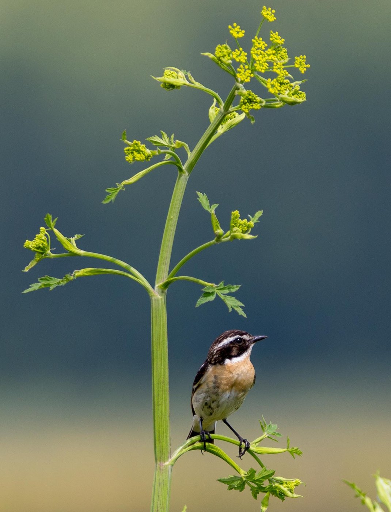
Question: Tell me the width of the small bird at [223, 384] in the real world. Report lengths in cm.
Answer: approx. 4.5 cm

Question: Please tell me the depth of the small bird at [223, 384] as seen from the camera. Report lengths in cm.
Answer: approx. 74.3 cm

